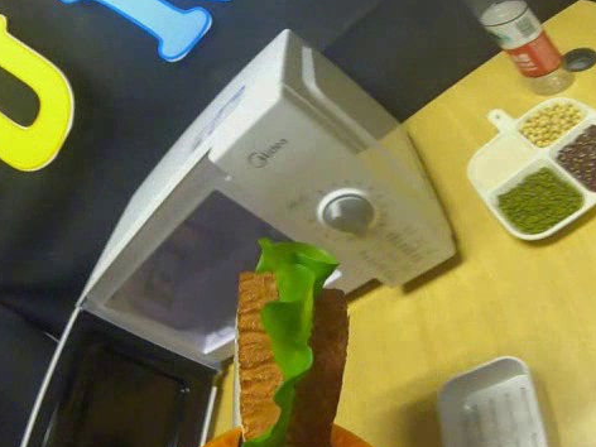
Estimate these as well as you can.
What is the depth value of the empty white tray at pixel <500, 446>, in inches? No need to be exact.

roughly 9 inches

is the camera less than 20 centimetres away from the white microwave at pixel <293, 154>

no

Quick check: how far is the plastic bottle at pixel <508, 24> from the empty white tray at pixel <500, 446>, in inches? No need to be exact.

roughly 18 inches

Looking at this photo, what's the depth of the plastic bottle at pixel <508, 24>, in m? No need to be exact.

roughly 0.34 metres

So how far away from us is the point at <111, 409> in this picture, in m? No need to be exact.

roughly 0.43 metres

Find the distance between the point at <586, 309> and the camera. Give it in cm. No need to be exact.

roughly 25 centimetres

